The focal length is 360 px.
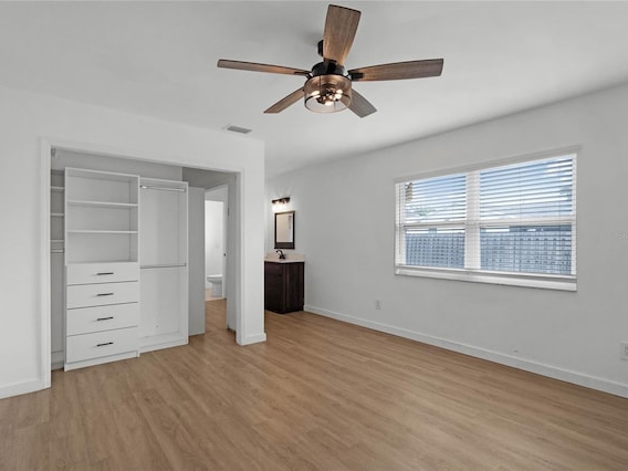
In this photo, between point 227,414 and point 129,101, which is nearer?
point 227,414

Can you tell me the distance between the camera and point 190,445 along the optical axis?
2.22 m

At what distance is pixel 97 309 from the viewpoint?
11.7ft

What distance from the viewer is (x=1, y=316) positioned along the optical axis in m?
2.85

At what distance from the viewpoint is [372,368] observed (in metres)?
3.56

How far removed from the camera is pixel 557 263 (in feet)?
11.3

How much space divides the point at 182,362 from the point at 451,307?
2.99 m

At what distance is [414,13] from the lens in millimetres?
2068

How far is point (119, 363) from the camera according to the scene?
3.62 meters

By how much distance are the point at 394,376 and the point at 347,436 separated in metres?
1.15

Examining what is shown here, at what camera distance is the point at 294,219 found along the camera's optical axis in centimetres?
661

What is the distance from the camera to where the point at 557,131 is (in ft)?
11.1

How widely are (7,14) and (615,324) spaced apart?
188 inches

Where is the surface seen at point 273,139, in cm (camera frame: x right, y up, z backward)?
(-50, 118, -449)

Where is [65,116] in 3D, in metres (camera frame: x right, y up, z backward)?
(-2.20, 1.05, -3.15)

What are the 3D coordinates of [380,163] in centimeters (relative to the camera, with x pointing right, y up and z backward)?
(92, 100, -505)

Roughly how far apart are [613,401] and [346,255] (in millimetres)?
3382

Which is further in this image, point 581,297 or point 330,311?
point 330,311

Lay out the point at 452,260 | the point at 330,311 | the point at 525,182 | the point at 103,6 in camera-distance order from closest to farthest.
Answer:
the point at 103,6 → the point at 525,182 → the point at 452,260 → the point at 330,311

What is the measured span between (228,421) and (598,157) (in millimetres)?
3650

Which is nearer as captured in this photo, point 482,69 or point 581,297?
point 482,69

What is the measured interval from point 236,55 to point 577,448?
3321 millimetres

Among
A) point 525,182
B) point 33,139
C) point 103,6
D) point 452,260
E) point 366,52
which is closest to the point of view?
point 103,6
